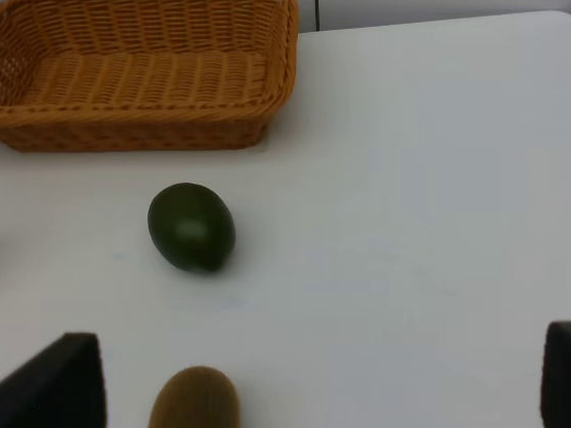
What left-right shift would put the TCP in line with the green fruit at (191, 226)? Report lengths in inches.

3.1 inches to the left or so.

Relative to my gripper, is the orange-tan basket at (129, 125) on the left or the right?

The answer is left.

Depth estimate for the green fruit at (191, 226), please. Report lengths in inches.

Close to 16.9 inches.

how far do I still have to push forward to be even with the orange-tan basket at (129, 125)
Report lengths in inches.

About 15.9 inches.

